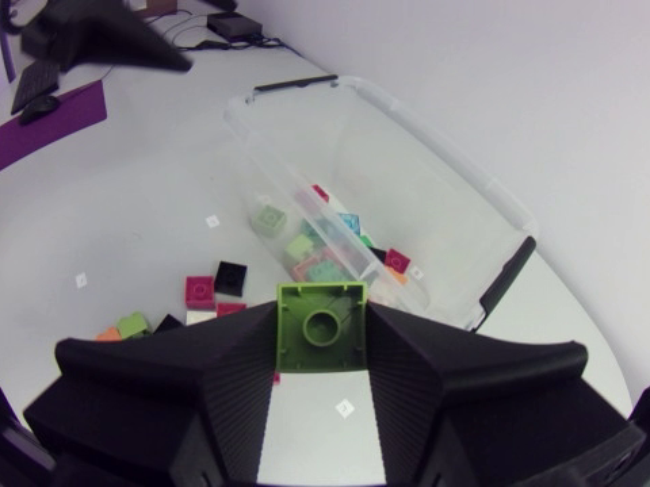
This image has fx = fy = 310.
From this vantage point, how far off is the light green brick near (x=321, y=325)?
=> 10.0 centimetres
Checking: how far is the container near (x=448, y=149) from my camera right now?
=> 29.3 centimetres
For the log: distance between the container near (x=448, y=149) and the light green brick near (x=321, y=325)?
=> 26.5 centimetres
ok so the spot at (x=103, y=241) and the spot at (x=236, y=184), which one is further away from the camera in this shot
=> The spot at (x=236, y=184)
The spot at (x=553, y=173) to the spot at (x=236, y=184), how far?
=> 53.3 centimetres
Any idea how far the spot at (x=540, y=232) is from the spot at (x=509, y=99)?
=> 25.4 centimetres
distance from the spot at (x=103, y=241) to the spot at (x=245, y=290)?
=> 21.2 centimetres
